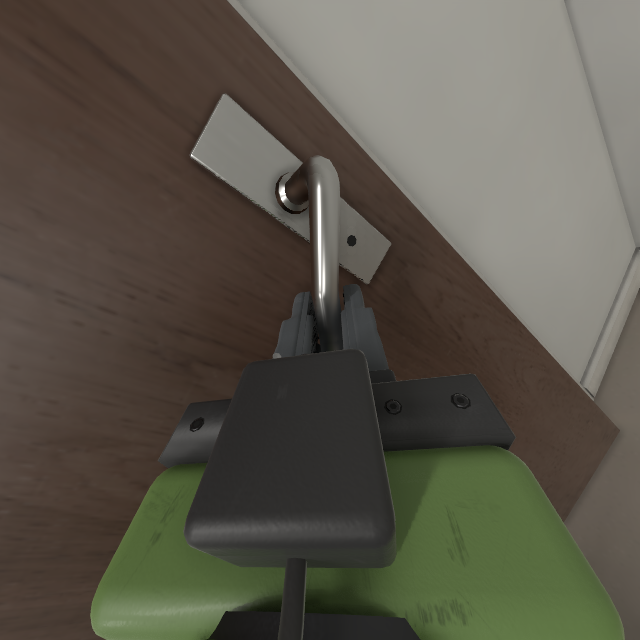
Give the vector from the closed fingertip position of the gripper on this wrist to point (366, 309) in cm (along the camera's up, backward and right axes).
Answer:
(-0.4, 3.7, 1.7)

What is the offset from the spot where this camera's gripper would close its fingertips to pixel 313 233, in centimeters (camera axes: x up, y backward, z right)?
(3.3, 4.4, -1.0)

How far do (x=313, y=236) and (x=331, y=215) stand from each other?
0.013 m

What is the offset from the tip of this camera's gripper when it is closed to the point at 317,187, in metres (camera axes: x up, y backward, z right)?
(0.052, 0.050, -0.008)

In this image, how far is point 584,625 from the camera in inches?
1.30

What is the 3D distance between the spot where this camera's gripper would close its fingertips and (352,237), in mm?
63

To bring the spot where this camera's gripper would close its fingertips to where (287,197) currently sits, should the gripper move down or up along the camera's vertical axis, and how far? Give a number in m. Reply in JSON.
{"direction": "up", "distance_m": 0.069}

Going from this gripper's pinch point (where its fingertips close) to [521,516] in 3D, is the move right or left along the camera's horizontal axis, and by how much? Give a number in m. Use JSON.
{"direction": "right", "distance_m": 0.030}

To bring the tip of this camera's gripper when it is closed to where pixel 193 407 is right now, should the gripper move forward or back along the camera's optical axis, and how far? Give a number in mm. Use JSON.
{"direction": "back", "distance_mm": 78}

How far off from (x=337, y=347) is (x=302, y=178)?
92mm

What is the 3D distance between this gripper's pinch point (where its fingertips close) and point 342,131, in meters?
0.126

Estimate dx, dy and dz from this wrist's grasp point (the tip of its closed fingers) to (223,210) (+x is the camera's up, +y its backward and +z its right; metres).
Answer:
(0.061, 0.009, -0.069)

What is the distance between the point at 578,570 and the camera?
0.037 metres

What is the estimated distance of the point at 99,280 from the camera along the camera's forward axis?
5.27 inches

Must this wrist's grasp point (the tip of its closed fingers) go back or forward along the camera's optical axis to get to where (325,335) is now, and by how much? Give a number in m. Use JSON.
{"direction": "back", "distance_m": 0.027}

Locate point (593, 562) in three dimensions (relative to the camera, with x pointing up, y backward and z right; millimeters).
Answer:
(-597, -569, 673)

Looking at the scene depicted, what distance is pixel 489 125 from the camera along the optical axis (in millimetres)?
339

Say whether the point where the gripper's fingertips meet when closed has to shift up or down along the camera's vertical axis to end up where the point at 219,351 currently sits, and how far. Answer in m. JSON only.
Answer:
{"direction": "down", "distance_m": 0.033}

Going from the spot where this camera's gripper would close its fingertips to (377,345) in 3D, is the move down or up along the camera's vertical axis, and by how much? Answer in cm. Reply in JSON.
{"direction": "down", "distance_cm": 2.1}
